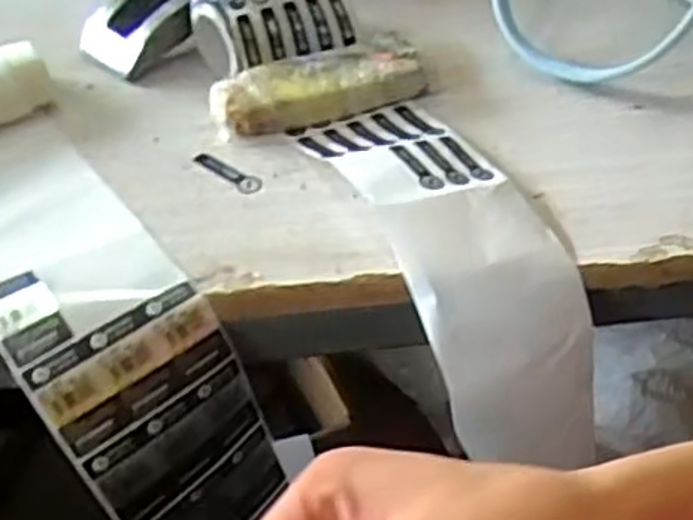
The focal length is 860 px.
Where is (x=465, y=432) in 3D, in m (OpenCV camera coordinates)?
(0.068, 0.098, 0.487)

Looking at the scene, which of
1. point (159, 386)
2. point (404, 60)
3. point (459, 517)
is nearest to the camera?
point (459, 517)

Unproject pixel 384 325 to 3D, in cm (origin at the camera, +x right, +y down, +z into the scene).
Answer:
(2.3, 3.8, 50.1)

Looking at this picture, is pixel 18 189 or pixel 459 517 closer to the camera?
pixel 459 517

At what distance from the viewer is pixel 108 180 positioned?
56.1cm

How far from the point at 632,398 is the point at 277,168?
1.289 ft

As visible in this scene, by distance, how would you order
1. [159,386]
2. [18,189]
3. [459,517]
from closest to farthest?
1. [459,517]
2. [159,386]
3. [18,189]

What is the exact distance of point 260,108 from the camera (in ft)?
1.881

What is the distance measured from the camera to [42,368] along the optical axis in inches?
18.31

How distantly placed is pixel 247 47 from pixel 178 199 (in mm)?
136

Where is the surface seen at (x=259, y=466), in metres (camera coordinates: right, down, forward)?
(-0.053, 0.128, 0.539)

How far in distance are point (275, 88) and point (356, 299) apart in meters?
0.169

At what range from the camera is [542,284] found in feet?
1.619

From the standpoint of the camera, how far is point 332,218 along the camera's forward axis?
20.84 inches

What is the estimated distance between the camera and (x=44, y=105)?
60.7 centimetres

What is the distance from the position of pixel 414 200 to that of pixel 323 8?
20.8 centimetres

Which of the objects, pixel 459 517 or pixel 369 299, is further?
pixel 369 299

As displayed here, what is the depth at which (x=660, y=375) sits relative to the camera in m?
0.741

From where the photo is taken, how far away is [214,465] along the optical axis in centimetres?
51.0

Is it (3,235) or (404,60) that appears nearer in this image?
(3,235)

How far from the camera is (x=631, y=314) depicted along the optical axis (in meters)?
0.520

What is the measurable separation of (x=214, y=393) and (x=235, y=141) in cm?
17.4

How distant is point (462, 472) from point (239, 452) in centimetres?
28.3
